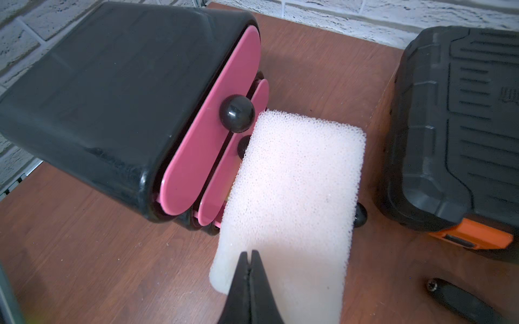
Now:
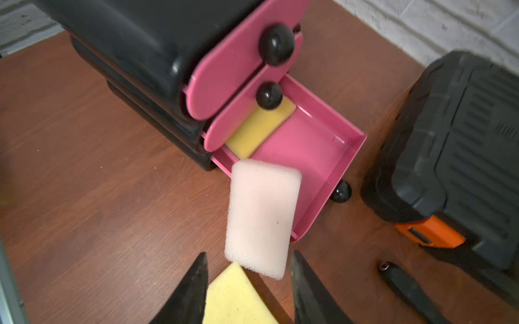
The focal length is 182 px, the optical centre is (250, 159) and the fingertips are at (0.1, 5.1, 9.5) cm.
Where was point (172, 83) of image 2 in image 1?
[144, 197]
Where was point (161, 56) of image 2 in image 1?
[128, 175]
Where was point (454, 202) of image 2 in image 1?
[482, 197]
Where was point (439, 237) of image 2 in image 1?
[481, 240]
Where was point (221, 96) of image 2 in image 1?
[199, 178]
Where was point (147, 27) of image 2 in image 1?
[108, 151]
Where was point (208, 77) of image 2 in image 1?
[177, 175]
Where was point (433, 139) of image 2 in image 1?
[433, 133]
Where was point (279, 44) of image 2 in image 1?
[239, 113]
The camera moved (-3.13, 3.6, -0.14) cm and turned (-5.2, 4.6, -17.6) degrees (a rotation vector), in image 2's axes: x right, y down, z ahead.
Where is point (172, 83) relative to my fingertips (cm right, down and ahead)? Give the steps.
Same point in image 1: (144, 197)
Lens distortion: small, but non-square pixels can throw off triangulation
Estimated depth ≈ 11.7 cm
Right of the camera ≈ -5.0 cm
Down from the camera ≈ -4.6 cm
From the fingertips = (right, down, depth) - fingertips = (-5.0, -4.6, 11.7) - (0.1, 5.1, 9.5) = (-5.1, -9.7, 2.2) cm
Would closing now pinch that exact spot? no
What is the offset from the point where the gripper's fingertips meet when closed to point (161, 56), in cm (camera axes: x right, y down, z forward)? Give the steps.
Same point in image 1: (128, 175)
Lens distortion: small, but non-square pixels can throw off triangulation
Estimated depth ≈ 11.4 cm
Right of the camera ≈ -5.5 cm
Down from the camera ≈ -6.0 cm
From the fingertips = (right, down, depth) - fingertips = (-5.5, -6.0, 11.4) - (0.1, 5.1, 9.5) = (-5.6, -11.1, 1.9) cm
Would closing now pinch that exact spot? no
